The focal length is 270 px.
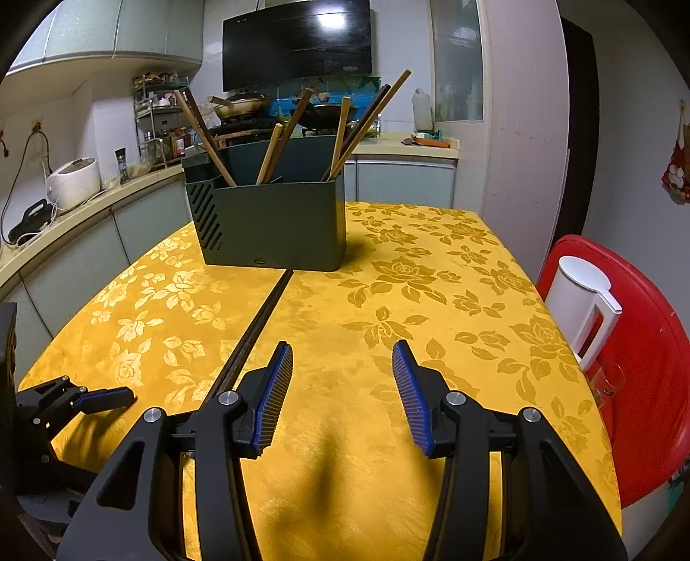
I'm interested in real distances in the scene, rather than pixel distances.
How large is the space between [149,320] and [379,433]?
11.01 inches

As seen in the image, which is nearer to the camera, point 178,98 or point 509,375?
point 509,375

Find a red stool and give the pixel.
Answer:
(638, 345)

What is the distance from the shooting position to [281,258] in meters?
0.33

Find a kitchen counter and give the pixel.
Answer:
(86, 215)

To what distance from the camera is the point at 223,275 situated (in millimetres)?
335

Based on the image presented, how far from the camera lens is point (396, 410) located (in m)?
0.17

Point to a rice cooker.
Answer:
(73,181)

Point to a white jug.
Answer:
(578, 302)

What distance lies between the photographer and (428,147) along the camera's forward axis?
2.894ft

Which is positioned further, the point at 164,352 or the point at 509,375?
the point at 164,352

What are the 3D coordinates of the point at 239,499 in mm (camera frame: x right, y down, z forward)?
(-24, 51, 43)

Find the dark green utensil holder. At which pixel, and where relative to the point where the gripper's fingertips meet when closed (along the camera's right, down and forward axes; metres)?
(276,225), offset (-0.080, -0.107, 0.178)

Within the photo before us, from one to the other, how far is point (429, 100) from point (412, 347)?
1385 mm

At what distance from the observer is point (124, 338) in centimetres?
22.6

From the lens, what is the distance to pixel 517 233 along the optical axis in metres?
0.72

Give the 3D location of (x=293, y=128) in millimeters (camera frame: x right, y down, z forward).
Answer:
(-48, -151, 224)

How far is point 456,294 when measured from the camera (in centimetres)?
28.3

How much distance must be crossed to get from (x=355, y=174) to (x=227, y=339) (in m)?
0.87

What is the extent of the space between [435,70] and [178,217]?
151.8cm

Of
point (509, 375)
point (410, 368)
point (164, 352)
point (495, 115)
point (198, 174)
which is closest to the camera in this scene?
point (410, 368)

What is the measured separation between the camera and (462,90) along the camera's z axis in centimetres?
72.6
